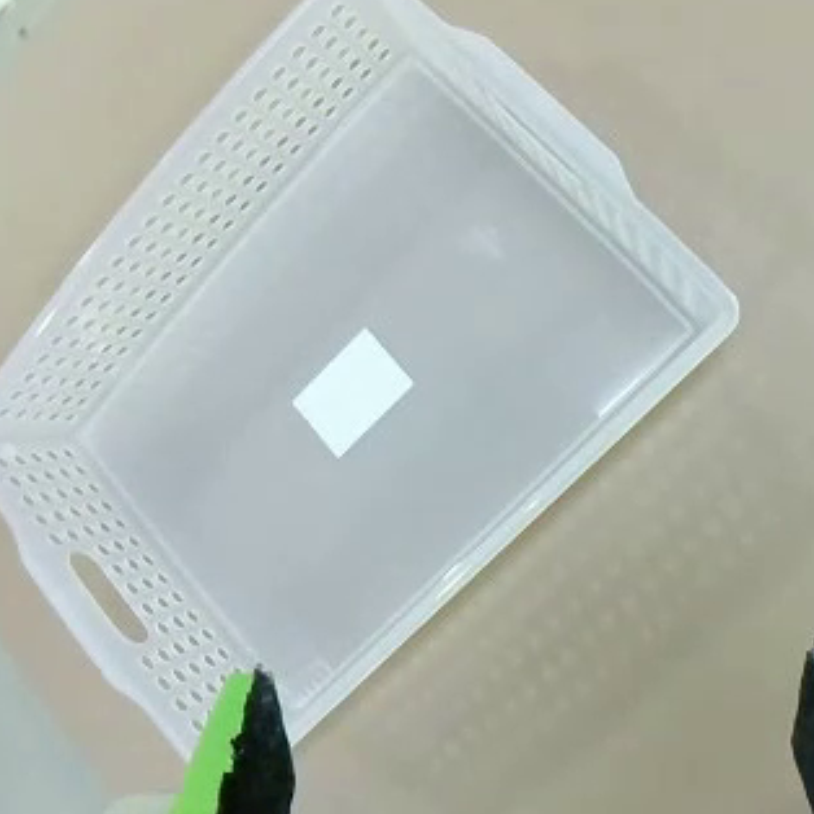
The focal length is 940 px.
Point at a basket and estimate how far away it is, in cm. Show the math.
Position in the image: (79, 501)
Opposite edges: (135, 193), (497, 554)
Apparent size = √((497 − 135)² + (554 − 193)²) = 511 px
Actual size ≈ 21.9 cm
Distance from the camera = focal length × actual size / apparent size = 940 × 21.9 / 511 = 40.3 cm
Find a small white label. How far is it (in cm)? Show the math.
Position in the image: (356, 390)
Opposite edges: (314, 430), (390, 355)
Apparent size = √((390 − 314)² + (430 − 355)²) = 107 px
Actual size ≈ 5.0 cm
Distance from the camera = focal length × actual size / apparent size = 940 × 5.0 / 107 = 43.9 cm
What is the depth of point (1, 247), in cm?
47.1
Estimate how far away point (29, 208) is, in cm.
46.5
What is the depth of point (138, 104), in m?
0.45
